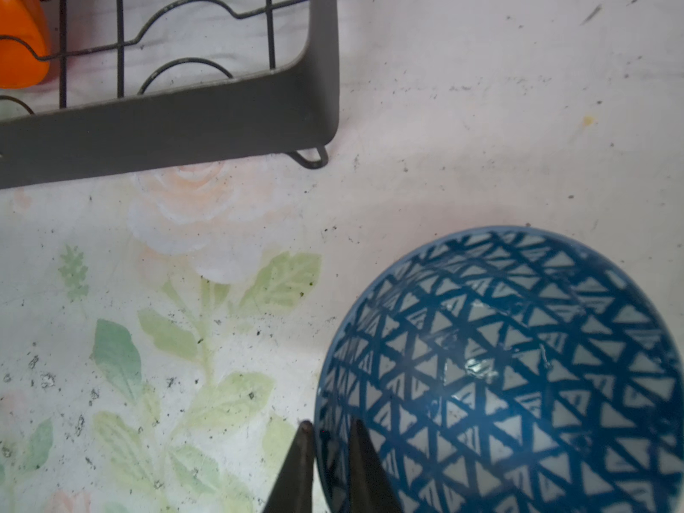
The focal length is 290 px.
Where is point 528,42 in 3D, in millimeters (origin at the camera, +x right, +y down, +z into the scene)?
(96, -103, 157)

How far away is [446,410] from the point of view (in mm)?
129

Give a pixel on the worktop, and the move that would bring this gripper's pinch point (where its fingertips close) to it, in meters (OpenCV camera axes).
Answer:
(505, 111), offset (0.088, -0.124, 0.063)

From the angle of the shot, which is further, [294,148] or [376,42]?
[376,42]

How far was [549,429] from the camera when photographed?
120 millimetres

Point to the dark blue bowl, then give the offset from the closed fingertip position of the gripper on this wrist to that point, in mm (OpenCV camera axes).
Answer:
(505, 377), offset (76, -4, 36)

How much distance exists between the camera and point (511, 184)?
0.153 meters

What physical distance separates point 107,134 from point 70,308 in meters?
0.130

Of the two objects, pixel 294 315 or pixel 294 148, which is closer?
pixel 294 148

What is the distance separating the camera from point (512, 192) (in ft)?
0.501

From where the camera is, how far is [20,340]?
184 mm

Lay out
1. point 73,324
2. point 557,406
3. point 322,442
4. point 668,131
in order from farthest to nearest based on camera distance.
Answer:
point 73,324 → point 668,131 → point 557,406 → point 322,442

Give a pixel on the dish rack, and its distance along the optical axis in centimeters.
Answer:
[151,129], 11.6 centimeters

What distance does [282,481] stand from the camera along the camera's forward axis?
0.065 metres

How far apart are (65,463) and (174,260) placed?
5.62 inches

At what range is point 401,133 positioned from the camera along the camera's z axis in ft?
0.531

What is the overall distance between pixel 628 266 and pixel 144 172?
0.272m

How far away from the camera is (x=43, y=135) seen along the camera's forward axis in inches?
4.47

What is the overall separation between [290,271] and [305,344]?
40 millimetres

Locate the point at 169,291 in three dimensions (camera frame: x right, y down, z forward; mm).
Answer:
(-107, 21, 173)
